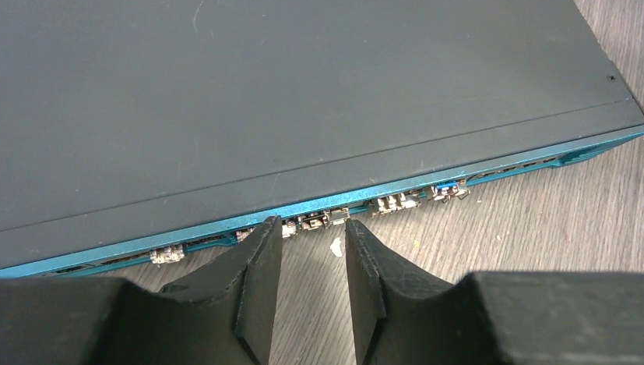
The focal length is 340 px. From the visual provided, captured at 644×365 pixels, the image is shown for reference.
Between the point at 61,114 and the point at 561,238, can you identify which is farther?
the point at 561,238

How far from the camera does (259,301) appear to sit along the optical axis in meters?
0.087

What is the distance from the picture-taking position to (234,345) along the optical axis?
0.063m

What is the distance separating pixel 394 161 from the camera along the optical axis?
0.531ft

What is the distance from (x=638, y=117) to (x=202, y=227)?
23.4 cm

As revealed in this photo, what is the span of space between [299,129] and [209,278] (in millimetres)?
98

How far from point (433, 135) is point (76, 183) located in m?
0.167

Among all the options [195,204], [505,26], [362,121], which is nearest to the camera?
[195,204]

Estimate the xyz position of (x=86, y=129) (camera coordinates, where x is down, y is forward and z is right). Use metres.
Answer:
(-0.025, 0.154, -0.109)

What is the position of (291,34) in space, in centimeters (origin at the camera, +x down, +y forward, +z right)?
(-8.0, 18.3, -1.7)

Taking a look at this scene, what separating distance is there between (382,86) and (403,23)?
1.82 inches

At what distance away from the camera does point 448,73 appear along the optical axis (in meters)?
0.182

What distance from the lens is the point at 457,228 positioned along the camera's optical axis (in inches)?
7.81

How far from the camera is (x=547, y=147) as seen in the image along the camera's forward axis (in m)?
0.172

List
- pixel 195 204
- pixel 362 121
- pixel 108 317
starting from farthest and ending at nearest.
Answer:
pixel 362 121
pixel 195 204
pixel 108 317

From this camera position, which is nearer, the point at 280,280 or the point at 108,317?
the point at 108,317

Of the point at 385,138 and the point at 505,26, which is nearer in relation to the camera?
the point at 385,138

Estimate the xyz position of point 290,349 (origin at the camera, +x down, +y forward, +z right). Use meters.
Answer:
(0.084, 0.169, -0.016)

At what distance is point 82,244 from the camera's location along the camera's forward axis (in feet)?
0.446

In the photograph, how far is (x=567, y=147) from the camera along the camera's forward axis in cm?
17.3

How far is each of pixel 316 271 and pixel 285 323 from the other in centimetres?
3.1

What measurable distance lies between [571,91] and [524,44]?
0.122 feet

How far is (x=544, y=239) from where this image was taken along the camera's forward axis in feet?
0.659
